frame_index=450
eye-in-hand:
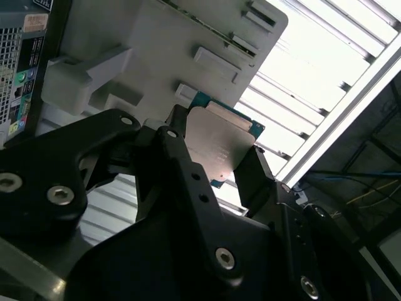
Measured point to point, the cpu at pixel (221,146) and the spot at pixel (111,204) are 33 cm apart.
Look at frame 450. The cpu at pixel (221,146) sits 15 cm from the camera.
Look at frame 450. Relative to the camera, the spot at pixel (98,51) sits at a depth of 29 cm.
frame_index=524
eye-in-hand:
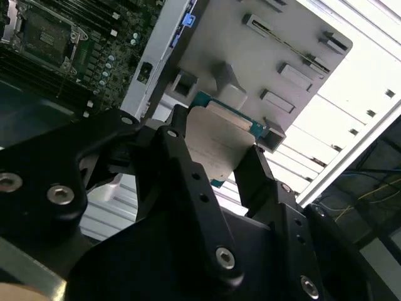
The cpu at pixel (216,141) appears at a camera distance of 14 cm.
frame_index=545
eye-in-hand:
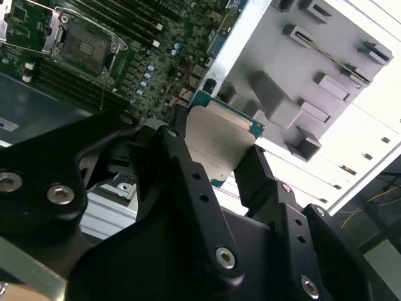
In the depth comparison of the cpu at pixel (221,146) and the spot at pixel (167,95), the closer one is the cpu at pixel (221,146).
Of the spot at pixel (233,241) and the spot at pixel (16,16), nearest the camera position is the spot at pixel (233,241).
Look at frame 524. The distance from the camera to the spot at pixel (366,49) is 37 cm.
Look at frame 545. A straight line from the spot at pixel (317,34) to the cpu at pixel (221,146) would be 30 cm long.
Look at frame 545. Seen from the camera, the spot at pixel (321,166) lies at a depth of 46 cm.
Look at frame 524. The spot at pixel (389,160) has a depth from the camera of 139 cm.
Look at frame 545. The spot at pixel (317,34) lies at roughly 35 cm from the camera.
